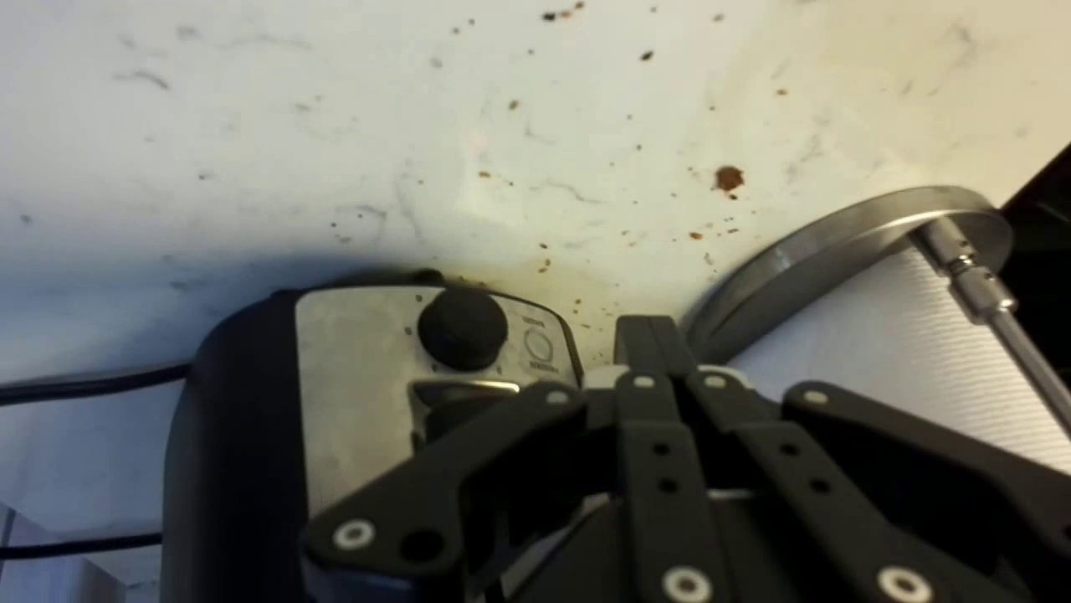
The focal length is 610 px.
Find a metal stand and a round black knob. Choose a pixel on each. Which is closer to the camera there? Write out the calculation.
Metal stand: pixel (837, 242), depth ≈ 26.8 cm
Round black knob: pixel (463, 327), depth ≈ 19.5 cm
Depths: 19.5 < 26.8
Closer: round black knob
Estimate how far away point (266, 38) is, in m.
0.150
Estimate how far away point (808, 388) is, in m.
0.124
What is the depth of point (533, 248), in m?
0.241
